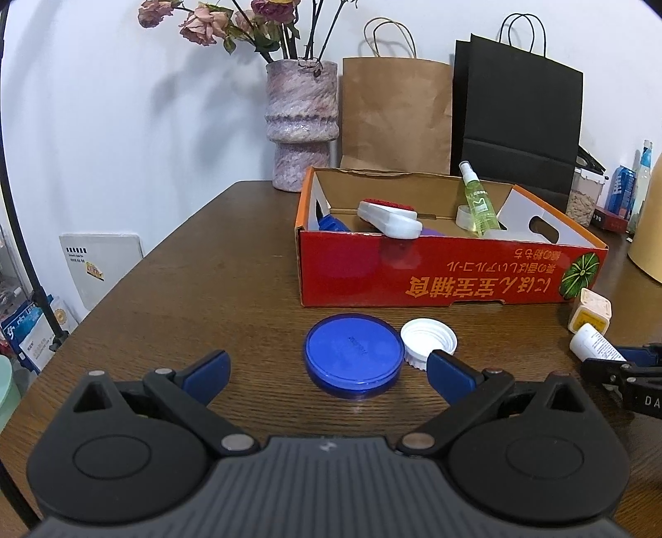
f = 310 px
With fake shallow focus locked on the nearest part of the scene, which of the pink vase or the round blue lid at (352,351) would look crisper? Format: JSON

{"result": "the round blue lid"}

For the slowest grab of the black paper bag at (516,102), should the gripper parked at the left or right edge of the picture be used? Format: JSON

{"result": "left"}

